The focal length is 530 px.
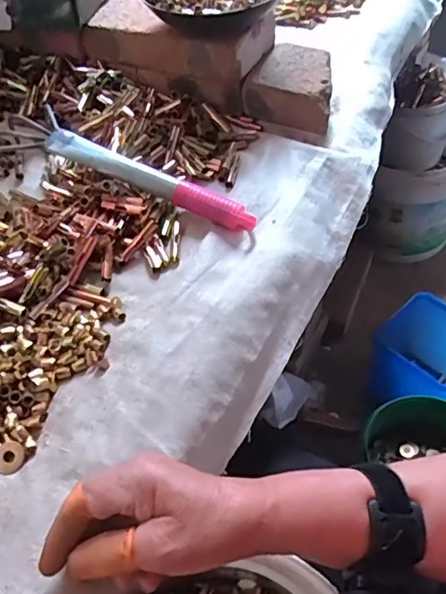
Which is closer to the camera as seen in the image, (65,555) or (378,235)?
(65,555)

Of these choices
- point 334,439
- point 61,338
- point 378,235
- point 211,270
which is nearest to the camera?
point 61,338

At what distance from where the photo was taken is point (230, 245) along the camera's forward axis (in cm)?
51.7

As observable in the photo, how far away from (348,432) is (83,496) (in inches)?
27.08

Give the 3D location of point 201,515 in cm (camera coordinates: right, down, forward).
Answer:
(-1.3, 12.6, 31.8)

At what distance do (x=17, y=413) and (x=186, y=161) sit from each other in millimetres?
311

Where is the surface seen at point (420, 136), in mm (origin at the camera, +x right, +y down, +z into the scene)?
(363, -296, 974)

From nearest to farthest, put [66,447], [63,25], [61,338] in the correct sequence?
1. [66,447]
2. [61,338]
3. [63,25]

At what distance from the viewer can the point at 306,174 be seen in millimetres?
577

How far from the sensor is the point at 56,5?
62.7 centimetres

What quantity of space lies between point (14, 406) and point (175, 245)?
0.20 m

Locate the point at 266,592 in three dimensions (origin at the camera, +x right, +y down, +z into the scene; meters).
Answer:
(0.035, 0.237, 0.447)

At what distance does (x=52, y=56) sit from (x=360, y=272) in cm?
70.9

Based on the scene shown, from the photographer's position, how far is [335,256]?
556mm

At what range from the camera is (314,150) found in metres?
0.60

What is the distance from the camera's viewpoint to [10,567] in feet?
1.12

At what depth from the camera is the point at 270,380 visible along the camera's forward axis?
48.2cm

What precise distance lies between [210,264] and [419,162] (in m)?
0.70

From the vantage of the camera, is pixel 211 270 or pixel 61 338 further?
pixel 211 270

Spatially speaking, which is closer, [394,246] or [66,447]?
[66,447]

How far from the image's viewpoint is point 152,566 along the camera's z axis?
30.6 centimetres

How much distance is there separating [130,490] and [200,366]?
13.6 centimetres

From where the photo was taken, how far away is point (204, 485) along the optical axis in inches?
13.12
